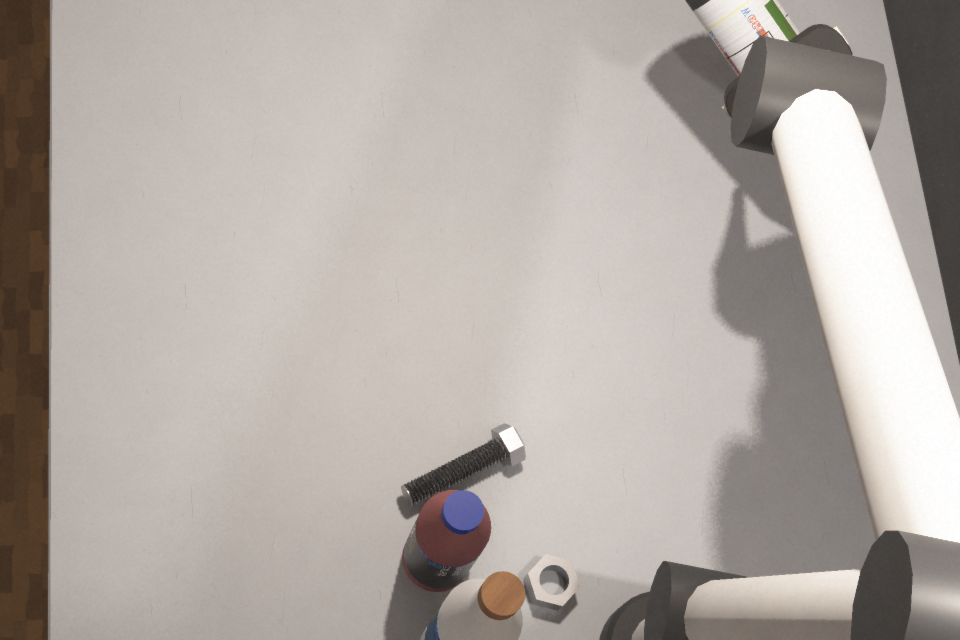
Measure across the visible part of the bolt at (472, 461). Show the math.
Actual size ≈ 10.8 cm
Opposite edges: (404, 496), (520, 438)
Apparent size = sqrt((520 - 404)^2 + (496 - 438)^2) = 130 px
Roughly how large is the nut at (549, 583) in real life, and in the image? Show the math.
Actual size ≈ 4.7 cm
Opposite edges: (532, 603), (571, 561)
Apparent size = sqrt((571 - 532)^2 + (603 - 561)^2) = 57 px
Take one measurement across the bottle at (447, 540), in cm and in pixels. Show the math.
Actual size ≈ 5.4 cm
Opposite edges: (414, 524), (478, 556)
Apparent size = sqrt((478 - 414)^2 + (556 - 524)^2) = 72 px
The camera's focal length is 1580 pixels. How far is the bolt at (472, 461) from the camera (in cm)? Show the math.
Distance = focal length * actual size / apparent size = 1580 * 10.8 / 130 = 131.3 cm
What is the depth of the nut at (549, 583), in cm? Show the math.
Distance = focal length * actual size / apparent size = 1580 * 4.7 / 57 = 130.3 cm
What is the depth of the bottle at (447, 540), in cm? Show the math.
Distance = focal length * actual size / apparent size = 1580 * 5.4 / 72 = 118.5 cm
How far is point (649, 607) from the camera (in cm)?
117.0
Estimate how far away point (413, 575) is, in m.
1.269
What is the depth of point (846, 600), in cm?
79.7
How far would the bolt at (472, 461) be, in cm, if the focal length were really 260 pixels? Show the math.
Distance = focal length * actual size / apparent size = 260 * 10.8 / 130 = 21.6 cm
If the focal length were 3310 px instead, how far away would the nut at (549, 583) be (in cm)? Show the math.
Distance = focal length * actual size / apparent size = 3310 * 4.7 / 57 = 272.9 cm
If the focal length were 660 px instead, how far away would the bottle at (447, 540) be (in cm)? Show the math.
Distance = focal length * actual size / apparent size = 660 * 5.4 / 72 = 49.5 cm
